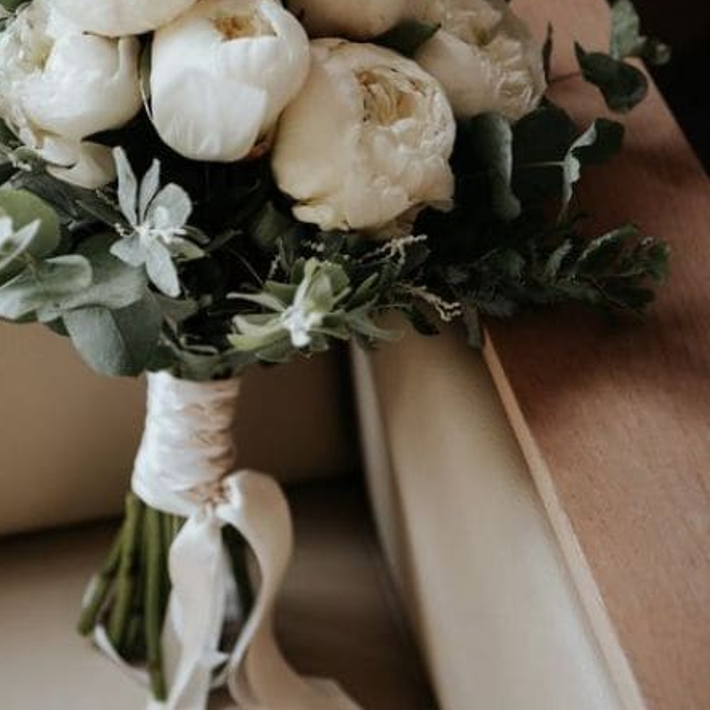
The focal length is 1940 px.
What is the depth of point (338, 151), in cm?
84.0
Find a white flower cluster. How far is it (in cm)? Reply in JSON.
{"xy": [252, 39], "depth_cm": 81.8}
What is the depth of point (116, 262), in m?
0.867
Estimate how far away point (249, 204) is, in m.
0.894
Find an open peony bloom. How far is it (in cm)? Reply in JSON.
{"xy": [364, 140], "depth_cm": 84.6}
